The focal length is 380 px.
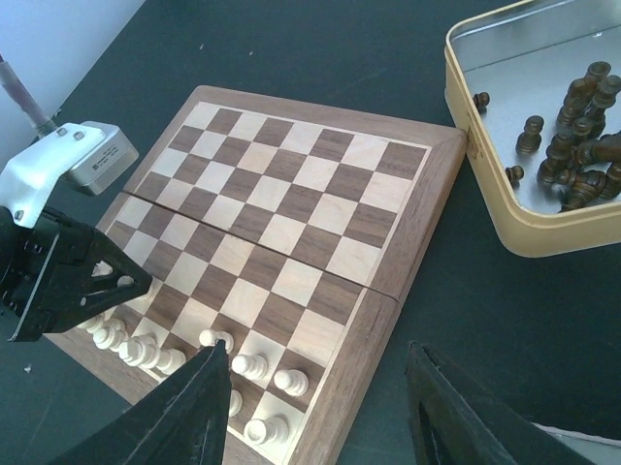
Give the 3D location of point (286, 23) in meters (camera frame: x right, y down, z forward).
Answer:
(-0.024, -0.256, 0.459)

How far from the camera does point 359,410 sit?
245 millimetres

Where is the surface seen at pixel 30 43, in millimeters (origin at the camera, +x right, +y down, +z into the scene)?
(-403, -278, 548)

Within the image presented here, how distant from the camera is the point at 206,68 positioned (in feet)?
1.533

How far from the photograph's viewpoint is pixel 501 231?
258 mm

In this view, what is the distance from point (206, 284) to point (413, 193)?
0.562 ft

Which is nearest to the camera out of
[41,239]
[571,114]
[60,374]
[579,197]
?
[41,239]

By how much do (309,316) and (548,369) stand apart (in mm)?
149

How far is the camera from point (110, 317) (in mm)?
310

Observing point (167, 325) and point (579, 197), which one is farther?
point (167, 325)

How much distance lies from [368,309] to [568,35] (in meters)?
0.285

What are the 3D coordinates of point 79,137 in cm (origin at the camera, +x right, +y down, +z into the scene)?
(-13.6, -5.8, 22.4)

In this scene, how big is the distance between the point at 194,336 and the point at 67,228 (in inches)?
4.51

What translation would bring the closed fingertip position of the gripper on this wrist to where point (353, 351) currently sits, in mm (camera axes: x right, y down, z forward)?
(27, 41, 143)

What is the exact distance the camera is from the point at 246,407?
243 mm

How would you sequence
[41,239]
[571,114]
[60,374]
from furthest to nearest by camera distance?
[60,374], [571,114], [41,239]

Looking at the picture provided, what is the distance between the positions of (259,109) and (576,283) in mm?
294

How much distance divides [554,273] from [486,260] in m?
0.041

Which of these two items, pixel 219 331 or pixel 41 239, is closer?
pixel 41 239

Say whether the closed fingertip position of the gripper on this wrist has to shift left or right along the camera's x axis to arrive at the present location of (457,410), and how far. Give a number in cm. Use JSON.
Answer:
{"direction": "right", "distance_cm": 2.2}

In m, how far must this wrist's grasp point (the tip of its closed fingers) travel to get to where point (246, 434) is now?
0.140

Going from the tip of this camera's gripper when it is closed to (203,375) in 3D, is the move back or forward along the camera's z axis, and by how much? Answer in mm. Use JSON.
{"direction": "back", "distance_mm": 21}

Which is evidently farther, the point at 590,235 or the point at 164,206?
the point at 164,206

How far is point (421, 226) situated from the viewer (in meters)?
0.262

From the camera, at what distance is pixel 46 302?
21.1 cm

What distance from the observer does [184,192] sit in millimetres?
346

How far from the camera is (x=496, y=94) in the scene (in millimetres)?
317
